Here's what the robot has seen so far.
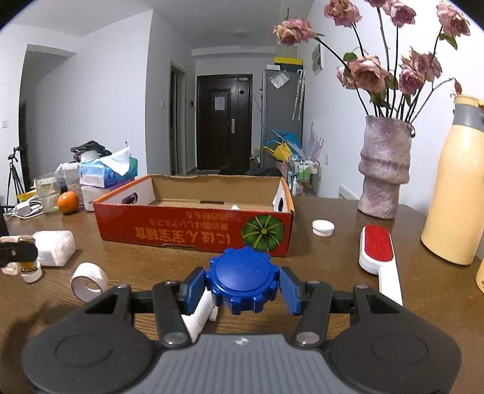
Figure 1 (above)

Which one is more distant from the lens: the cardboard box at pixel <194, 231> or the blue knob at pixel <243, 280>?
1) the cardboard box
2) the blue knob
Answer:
1
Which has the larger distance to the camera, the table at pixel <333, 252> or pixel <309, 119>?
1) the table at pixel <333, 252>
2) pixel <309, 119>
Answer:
2
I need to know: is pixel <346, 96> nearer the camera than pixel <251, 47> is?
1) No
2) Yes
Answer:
2
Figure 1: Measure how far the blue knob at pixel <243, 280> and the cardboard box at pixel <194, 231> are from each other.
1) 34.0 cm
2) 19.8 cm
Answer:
2
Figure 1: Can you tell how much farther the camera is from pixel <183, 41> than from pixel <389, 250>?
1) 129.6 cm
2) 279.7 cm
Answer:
2
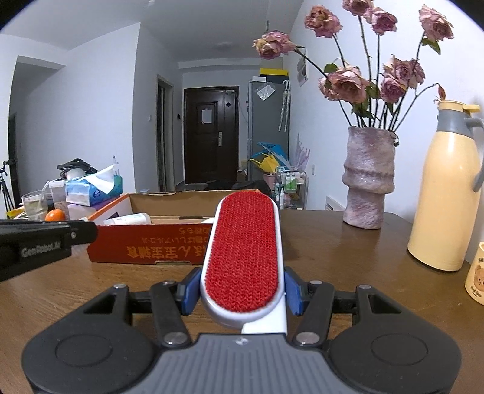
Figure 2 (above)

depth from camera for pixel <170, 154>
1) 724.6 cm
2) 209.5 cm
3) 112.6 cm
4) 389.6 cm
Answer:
4
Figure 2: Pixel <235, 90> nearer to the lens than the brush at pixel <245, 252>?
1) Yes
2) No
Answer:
2
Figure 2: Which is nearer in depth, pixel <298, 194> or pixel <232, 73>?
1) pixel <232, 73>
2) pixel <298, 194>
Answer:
2
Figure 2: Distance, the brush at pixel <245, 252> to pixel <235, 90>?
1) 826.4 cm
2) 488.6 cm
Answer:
2
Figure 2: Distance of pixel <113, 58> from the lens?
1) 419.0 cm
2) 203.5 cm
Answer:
2
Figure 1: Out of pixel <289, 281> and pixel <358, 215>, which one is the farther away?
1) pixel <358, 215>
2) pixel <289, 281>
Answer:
1
